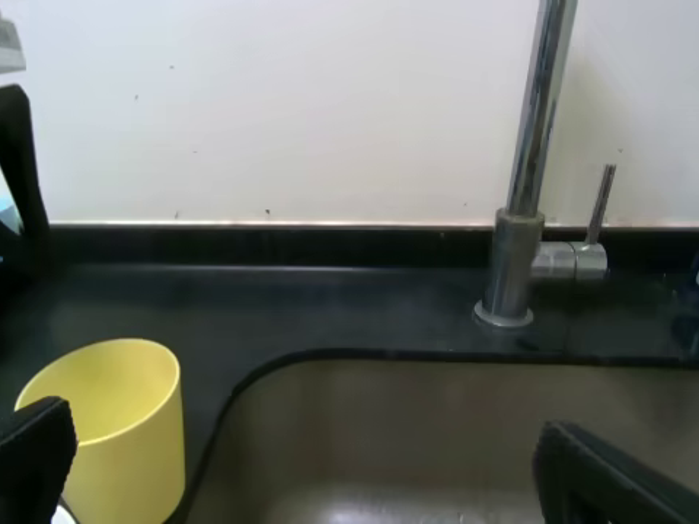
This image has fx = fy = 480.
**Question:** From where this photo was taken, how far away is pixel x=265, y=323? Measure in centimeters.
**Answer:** 37.1

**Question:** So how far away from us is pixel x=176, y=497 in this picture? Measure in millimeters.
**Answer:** 230

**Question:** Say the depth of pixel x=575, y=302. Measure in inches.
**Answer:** 15.3

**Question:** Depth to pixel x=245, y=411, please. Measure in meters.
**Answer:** 0.295

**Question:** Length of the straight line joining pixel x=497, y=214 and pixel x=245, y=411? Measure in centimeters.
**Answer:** 22.4

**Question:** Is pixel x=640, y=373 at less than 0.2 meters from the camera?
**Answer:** No

